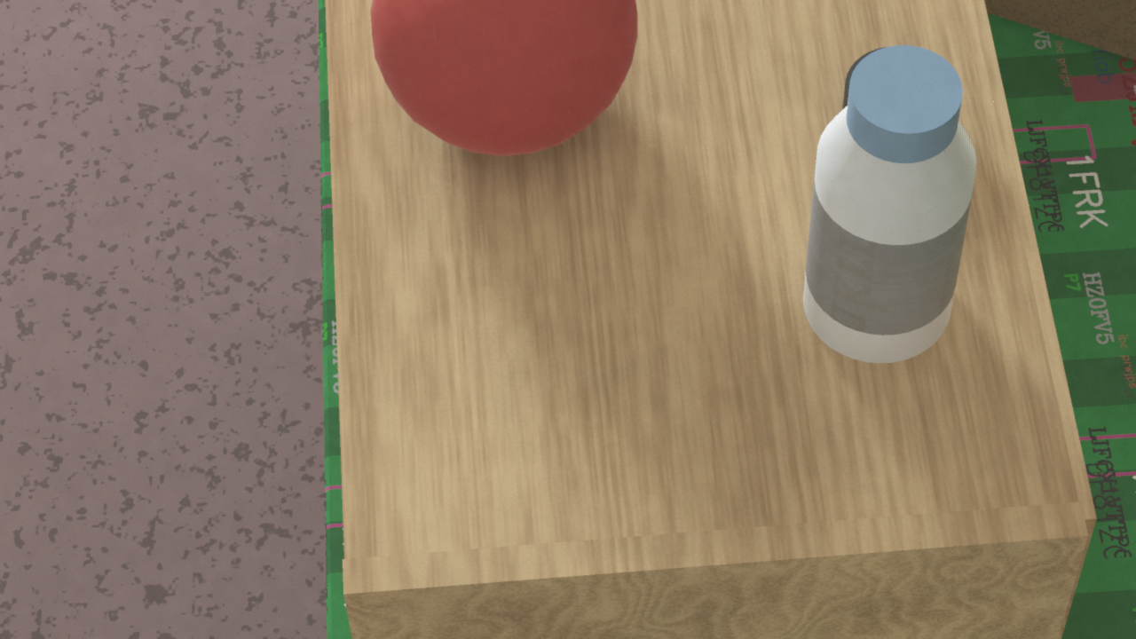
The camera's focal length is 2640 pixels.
[INFO] direct distance the bottle located at [889, 209]–the point at [484, 79]: 0.129 metres
[INFO] the point at [47, 148] distance to camera: 2.032 metres
[INFO] camera proximity the point at [1021, 155] vs the bottle located at [889, 209]: the bottle located at [889, 209]
[INFO] depth at the point at [857, 22]: 0.845 metres
[INFO] the point at [760, 184] range from camera: 0.810 metres
[INFO] lens-to-point at [484, 79] distance: 0.765 metres
